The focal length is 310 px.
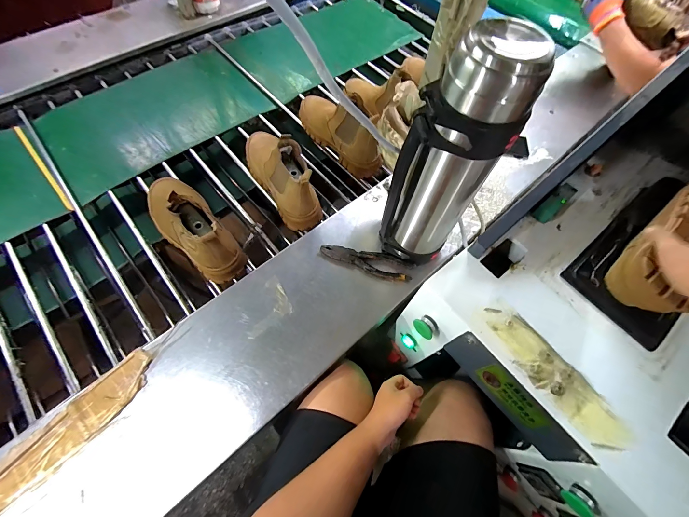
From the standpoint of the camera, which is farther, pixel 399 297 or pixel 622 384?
pixel 399 297

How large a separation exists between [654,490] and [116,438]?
2.385ft

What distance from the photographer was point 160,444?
18.79 inches

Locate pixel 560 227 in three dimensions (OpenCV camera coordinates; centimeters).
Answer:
(37.0, -5.2, 52.9)

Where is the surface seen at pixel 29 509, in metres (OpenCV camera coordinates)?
(-0.449, 0.358, 0.441)

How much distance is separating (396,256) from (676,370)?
17.31 inches

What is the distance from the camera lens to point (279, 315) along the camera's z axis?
1.905 ft

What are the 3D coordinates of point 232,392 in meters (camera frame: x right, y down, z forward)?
(-0.184, 0.221, 0.509)

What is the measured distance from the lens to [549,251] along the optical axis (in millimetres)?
502

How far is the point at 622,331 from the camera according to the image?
44.7cm

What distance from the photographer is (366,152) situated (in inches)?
28.89

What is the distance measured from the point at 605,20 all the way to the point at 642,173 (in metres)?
0.631

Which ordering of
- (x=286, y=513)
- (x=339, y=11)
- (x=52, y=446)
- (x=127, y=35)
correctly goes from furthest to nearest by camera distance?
(x=339, y=11), (x=127, y=35), (x=52, y=446), (x=286, y=513)

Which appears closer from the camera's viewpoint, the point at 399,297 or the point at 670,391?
the point at 670,391

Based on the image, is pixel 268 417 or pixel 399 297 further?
pixel 399 297

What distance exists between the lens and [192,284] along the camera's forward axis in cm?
143.6

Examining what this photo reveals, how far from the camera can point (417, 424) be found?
0.580 meters

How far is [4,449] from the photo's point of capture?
0.459 meters

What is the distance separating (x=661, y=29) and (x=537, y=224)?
0.924 metres

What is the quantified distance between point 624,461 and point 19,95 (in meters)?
1.467

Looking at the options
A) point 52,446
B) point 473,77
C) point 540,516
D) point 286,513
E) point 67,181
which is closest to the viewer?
point 473,77

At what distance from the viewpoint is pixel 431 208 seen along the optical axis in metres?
0.512

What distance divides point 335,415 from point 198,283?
1.161 metres
